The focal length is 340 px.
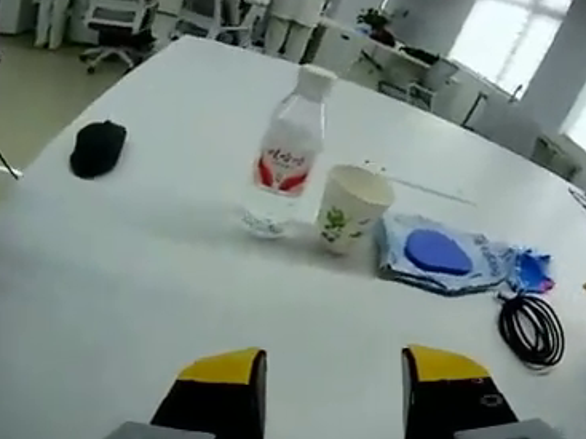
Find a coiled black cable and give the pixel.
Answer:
[530, 329]

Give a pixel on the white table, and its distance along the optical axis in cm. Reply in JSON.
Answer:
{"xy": [133, 286], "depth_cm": 25.9}

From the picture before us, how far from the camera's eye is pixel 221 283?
294 millimetres

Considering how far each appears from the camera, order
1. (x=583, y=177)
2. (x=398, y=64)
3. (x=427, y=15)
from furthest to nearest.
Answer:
1. (x=427, y=15)
2. (x=398, y=64)
3. (x=583, y=177)

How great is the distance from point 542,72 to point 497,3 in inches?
57.87

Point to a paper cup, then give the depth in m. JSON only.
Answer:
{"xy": [352, 206], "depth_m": 0.325}

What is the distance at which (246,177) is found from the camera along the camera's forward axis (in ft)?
1.41

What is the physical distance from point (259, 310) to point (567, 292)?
56.9cm

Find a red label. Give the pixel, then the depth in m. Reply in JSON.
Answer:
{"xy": [289, 150], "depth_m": 0.287}

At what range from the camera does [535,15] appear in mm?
2418

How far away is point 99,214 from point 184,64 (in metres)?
0.52

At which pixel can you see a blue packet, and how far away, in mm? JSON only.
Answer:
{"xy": [527, 270], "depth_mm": 449}

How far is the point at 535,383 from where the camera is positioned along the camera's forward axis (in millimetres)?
286

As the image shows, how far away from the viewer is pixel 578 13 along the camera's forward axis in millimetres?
1819

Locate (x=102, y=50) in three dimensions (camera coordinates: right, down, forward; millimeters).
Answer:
(-1746, -1453, 2385)

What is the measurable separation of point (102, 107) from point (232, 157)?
0.23m

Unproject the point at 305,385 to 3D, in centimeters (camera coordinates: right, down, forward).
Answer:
(0.7, 12.9, 24.1)

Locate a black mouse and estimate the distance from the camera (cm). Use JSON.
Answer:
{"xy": [98, 149], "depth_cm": 33.0}

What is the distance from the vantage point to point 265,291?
0.30 metres

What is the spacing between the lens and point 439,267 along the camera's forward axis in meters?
0.39

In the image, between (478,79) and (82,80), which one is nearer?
(82,80)

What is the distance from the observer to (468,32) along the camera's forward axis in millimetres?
3486
